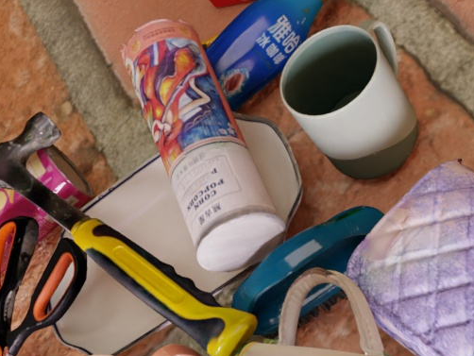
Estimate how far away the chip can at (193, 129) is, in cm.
69.5
